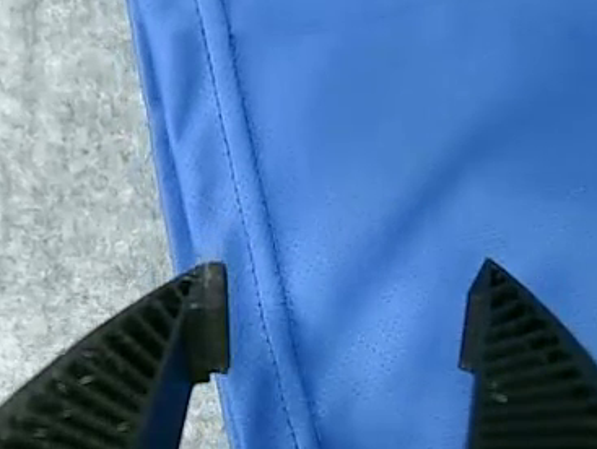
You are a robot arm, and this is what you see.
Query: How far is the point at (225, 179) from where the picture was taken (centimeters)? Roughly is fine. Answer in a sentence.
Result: The distance from the camera to the point at (225, 179) is 18 centimeters.
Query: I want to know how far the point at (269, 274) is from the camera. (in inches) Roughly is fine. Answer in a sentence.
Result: From the lens, the point at (269, 274) is about 7 inches away.
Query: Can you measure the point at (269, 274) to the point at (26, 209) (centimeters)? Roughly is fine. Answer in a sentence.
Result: The 3D distance between the point at (269, 274) and the point at (26, 209) comes to 6 centimeters.
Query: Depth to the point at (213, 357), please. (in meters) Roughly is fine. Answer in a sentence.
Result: The point at (213, 357) sits 0.13 meters from the camera.
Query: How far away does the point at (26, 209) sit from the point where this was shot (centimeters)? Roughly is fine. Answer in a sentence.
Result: The estimated depth of the point at (26, 209) from the camera is 18 centimeters.
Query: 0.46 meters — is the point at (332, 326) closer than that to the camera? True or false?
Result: True.
